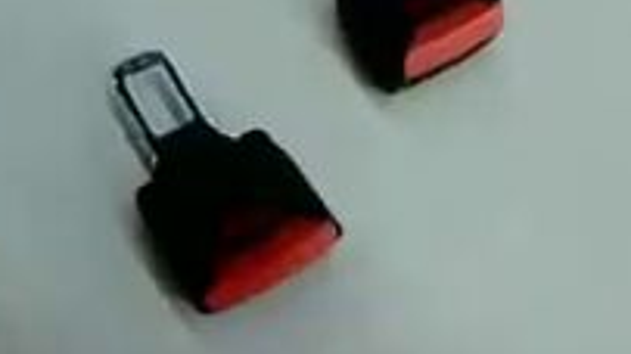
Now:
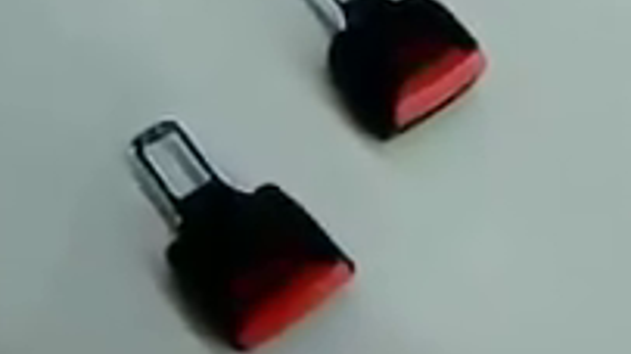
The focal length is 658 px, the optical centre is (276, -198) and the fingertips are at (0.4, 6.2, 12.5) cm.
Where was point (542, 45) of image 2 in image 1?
[561, 2]
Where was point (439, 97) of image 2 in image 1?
[453, 51]
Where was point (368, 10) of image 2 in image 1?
out of view
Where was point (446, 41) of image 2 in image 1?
out of view
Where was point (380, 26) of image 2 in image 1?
out of view
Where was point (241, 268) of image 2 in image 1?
[217, 221]
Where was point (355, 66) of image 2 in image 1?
[365, 11]
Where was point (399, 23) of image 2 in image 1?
out of view
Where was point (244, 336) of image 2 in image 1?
[212, 298]
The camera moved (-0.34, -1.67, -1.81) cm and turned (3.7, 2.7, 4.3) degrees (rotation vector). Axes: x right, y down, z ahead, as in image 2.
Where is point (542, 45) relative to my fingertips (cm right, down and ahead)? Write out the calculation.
Same point in image 1: (561, 2)
Lens distortion: too large to triangulate
Depth ≈ 26.7 cm
Right of the camera ≈ 12.1 cm
Down from the camera ≈ 11.0 cm
Offset = (right, down, depth) - fingertips = (12.1, 11.0, 26.7) - (0.4, 6.2, 12.5) = (11.7, 4.8, 14.2) cm
If I closed now, would that point be between the fingertips? no
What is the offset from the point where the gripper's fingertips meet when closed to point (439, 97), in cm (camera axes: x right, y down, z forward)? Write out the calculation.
Same point in image 1: (453, 51)
Lens distortion: too large to triangulate
Depth ≈ 22.9 cm
Right of the camera ≈ 6.3 cm
Down from the camera ≈ 11.3 cm
Offset = (right, down, depth) - fingertips = (6.3, 11.3, 22.9) - (0.4, 6.2, 12.5) = (5.9, 5.1, 10.4) cm
If I closed now, would that point be between the fingertips? no
